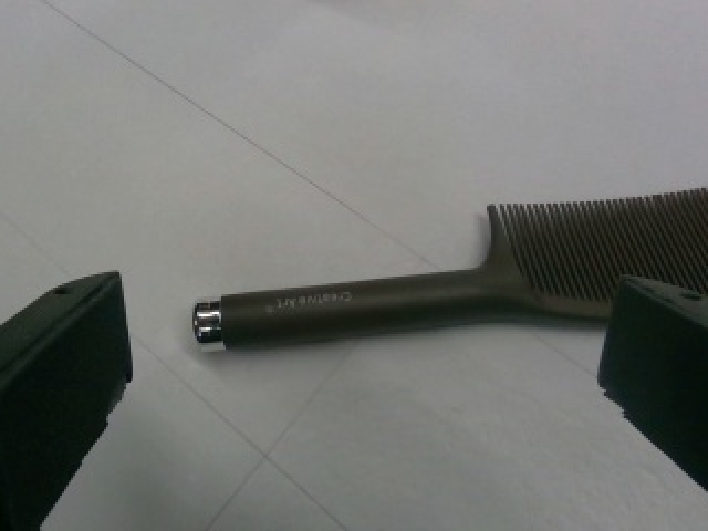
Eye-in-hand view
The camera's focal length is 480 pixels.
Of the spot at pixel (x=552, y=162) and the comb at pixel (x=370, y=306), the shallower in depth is the comb at pixel (x=370, y=306).
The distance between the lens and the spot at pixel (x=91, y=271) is 7.3 inches.
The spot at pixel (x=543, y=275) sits 7.1 inches from the camera.
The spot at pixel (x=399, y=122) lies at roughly 8.4 inches from the camera.
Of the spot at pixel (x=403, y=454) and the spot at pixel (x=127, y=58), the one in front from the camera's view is the spot at pixel (x=403, y=454).
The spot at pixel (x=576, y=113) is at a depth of 8.5 inches.
